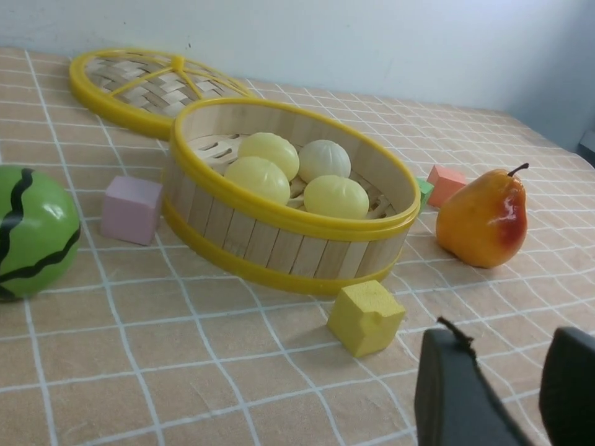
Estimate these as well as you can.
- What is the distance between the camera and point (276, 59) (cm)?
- ~84.0 cm
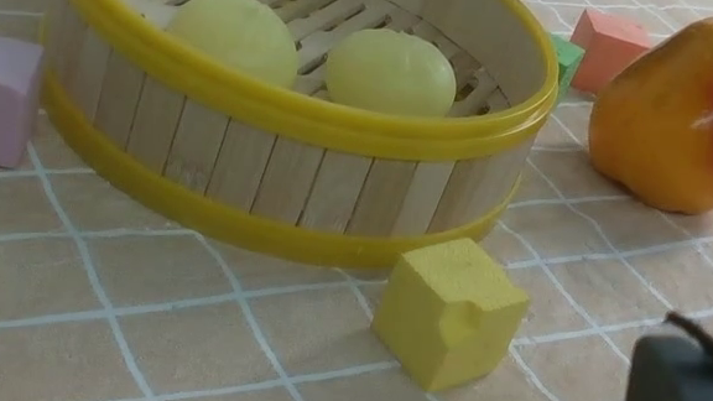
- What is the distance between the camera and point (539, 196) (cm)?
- ~52.3 cm
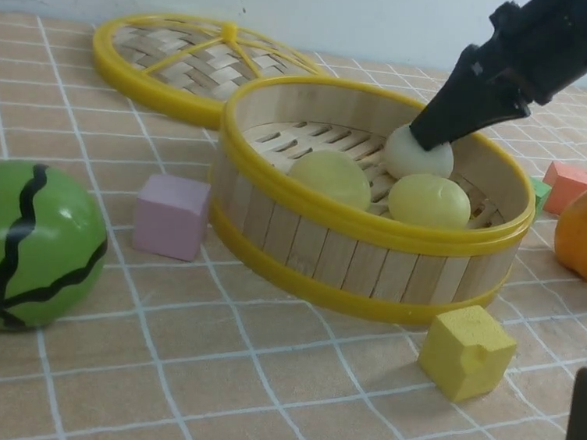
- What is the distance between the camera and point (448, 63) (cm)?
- ~92.3 cm
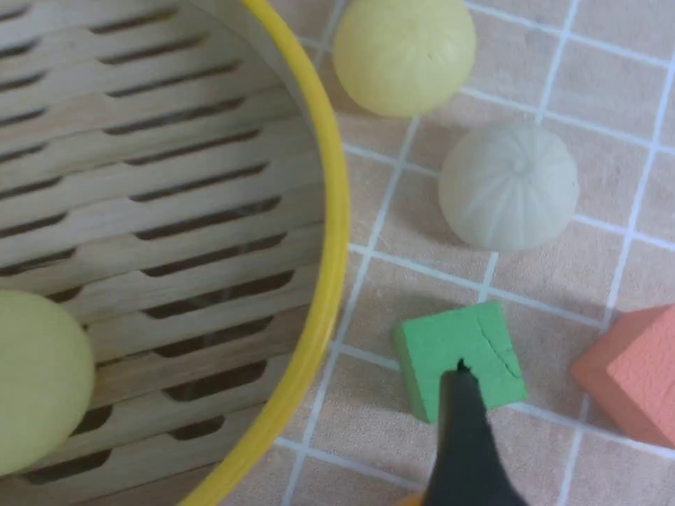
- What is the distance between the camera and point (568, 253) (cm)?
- ~25.8 cm
